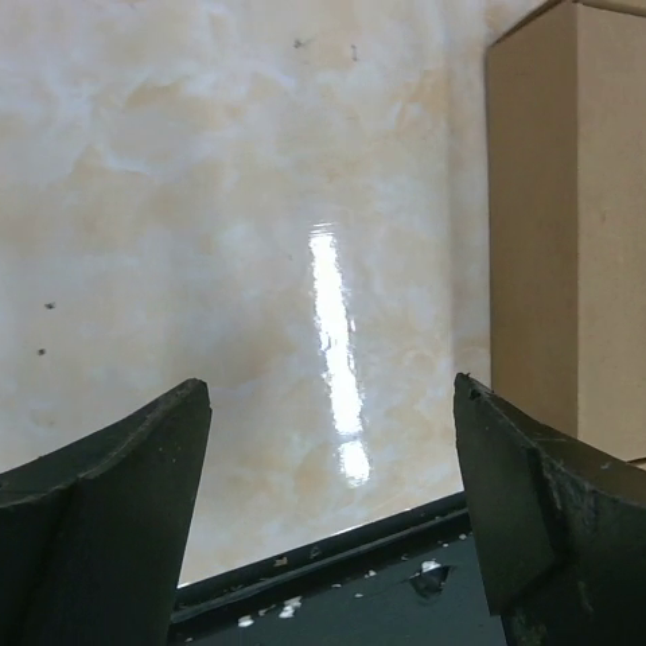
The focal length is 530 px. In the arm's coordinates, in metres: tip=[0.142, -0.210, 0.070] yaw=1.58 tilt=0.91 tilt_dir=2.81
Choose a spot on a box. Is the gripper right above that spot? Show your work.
Box: pixel (613, 94)
Where the gripper would land: (270, 369)
Gap right in the picture: about 0.115 m
Gap up in the picture: about 0.102 m
Picture right, in the arm's axes = (cos(yaw), sin(yaw)) = (cos(1.58), sin(1.58)) = (-0.009, 1.000)
Picture up, in the arm's axes = (-sin(yaw), cos(yaw)) = (-1.000, -0.009)
Move = gap right * picture right + gap up * picture up = 0.115 * (-0.009, 1.000) + 0.102 * (-1.000, -0.009) = (-0.103, 0.114) m
Goal = tip + move = (0.142, -0.210) + (-0.103, 0.114) = (0.039, -0.096) m
Length of the move = sqrt((-0.103)^2 + 0.114^2) = 0.154 m
Lined up (within 0.02 m)? 0.154 >= 0.02, so no
